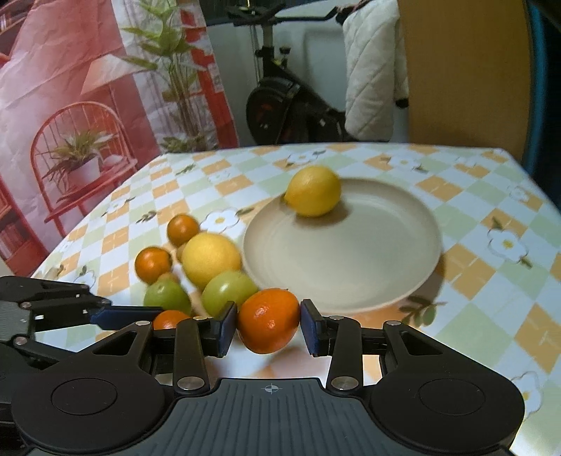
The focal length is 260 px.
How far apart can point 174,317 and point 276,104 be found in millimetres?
1262

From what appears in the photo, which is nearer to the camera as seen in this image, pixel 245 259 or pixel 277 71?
pixel 245 259

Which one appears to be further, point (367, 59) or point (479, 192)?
point (367, 59)

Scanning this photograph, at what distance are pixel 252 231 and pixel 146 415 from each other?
238mm

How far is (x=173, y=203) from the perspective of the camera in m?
0.42

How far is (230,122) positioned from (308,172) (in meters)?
1.03

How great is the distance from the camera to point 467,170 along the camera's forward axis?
31.8 cm

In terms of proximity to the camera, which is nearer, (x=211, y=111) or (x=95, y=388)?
(x=95, y=388)

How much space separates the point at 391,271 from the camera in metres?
0.21

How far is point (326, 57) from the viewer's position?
1.10 m

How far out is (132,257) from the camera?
1.079 feet

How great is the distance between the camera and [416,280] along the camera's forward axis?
18.1 centimetres

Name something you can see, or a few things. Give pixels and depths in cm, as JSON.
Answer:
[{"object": "lemon", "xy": [313, 190], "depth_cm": 26.8}, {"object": "plate", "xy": [351, 267], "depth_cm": 23.2}, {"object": "checked floral cloth", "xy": [491, 274], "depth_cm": 18.2}]

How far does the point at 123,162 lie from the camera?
901mm

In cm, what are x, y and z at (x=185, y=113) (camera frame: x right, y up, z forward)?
(-36.5, 57.2, 98.9)

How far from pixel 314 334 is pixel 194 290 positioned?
0.600 feet

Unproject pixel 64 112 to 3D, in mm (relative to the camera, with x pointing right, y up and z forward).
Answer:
(-755, 489, 641)

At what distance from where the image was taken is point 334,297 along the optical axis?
21.2 cm
